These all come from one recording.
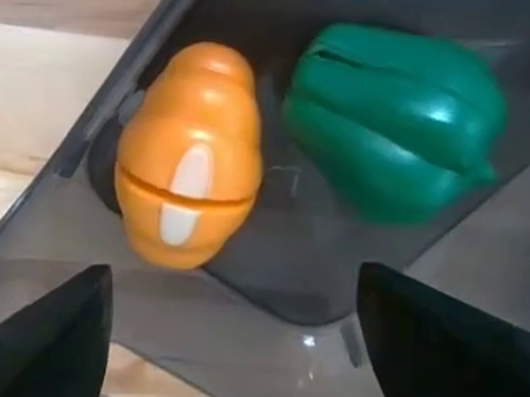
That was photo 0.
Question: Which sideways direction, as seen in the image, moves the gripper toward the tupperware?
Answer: Left.

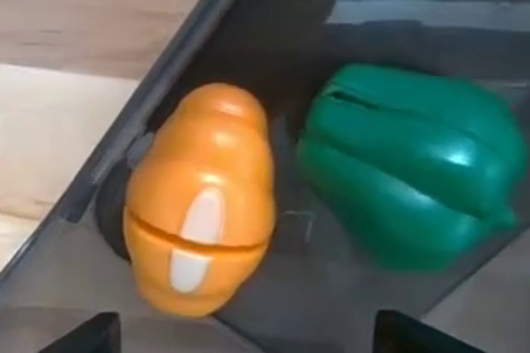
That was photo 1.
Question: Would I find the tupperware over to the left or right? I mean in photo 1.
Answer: Left.

